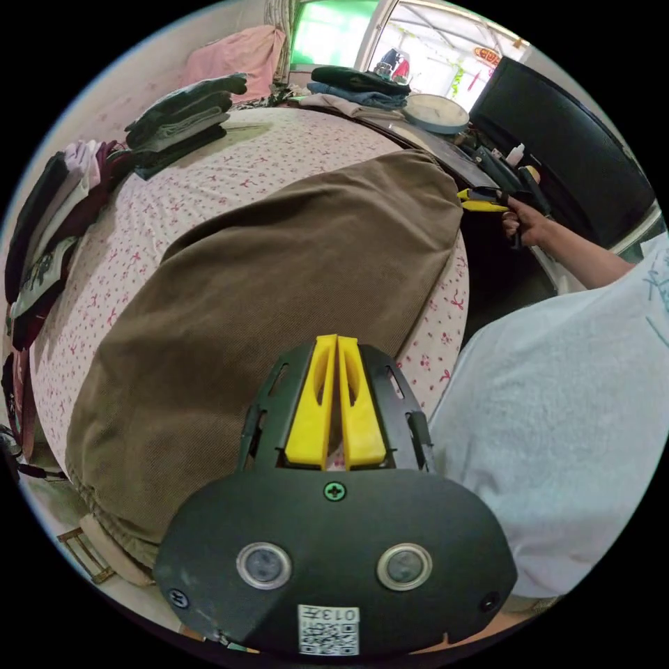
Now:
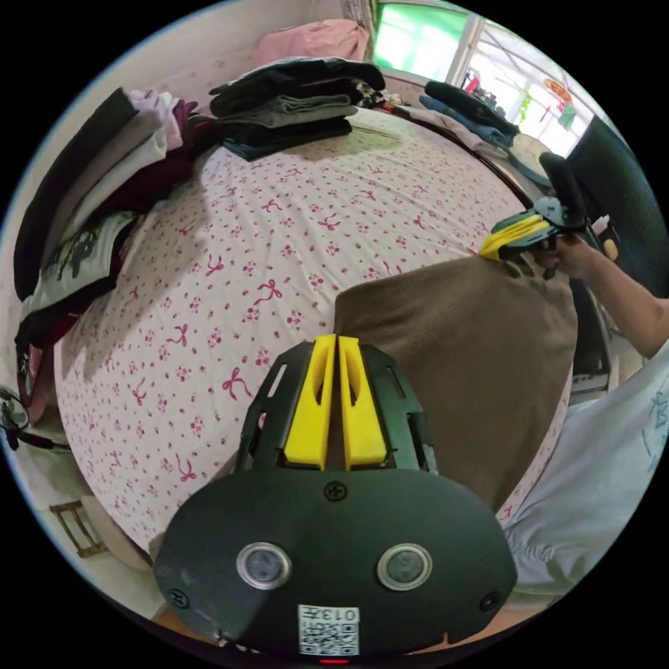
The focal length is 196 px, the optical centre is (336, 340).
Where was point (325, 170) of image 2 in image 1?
[189, 171]
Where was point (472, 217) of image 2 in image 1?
[310, 165]
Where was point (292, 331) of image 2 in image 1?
[141, 277]
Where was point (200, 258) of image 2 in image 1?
[107, 253]
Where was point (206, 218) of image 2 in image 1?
[114, 228]
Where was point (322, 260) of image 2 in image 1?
[165, 231]
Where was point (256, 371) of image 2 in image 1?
[122, 306]
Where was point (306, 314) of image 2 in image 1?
[149, 265]
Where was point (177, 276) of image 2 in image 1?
[95, 268]
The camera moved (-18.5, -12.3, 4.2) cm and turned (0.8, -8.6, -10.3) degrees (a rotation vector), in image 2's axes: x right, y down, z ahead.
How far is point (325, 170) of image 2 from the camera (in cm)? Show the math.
In image 1: (189, 171)
Lens distortion: too large to triangulate
Depth: about 24.8 cm
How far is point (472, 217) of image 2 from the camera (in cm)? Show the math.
In image 1: (310, 165)
Lens distortion: too large to triangulate
Depth: about 25.5 cm
